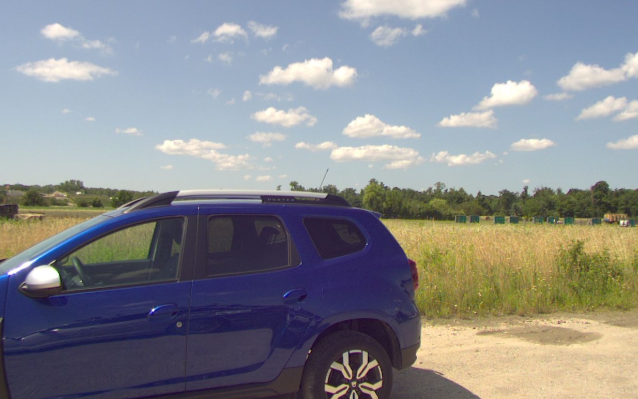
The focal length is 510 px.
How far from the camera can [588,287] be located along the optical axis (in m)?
9.74

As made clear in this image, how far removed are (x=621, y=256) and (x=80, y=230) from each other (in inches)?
523

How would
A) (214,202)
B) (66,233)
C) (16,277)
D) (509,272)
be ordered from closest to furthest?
(16,277) < (66,233) < (214,202) < (509,272)

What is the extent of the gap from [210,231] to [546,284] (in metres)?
7.96

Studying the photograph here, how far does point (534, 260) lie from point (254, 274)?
722 cm

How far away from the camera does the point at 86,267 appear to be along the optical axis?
432 centimetres

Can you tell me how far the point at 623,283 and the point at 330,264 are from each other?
9.07 m

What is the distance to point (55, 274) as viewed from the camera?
2.95m

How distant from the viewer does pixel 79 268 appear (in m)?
4.29

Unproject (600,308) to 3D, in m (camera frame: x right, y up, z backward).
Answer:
(4.82, -1.81, -9.27)

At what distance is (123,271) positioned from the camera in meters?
4.36

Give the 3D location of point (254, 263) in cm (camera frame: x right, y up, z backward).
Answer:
(-63, -59, -489)

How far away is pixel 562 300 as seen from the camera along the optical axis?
9.49 metres

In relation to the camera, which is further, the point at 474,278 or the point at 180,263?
the point at 474,278

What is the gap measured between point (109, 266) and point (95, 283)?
0.18 metres

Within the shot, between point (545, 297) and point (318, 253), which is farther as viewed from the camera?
point (545, 297)

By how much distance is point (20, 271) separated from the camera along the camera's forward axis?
2853mm

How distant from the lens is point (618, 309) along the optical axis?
9.25 meters

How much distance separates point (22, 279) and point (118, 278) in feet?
4.75

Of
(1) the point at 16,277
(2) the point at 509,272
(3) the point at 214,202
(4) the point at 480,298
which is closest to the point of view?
(1) the point at 16,277

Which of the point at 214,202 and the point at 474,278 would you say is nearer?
the point at 214,202

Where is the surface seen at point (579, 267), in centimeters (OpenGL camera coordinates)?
(501, -128, -1042)

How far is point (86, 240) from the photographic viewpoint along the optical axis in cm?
305
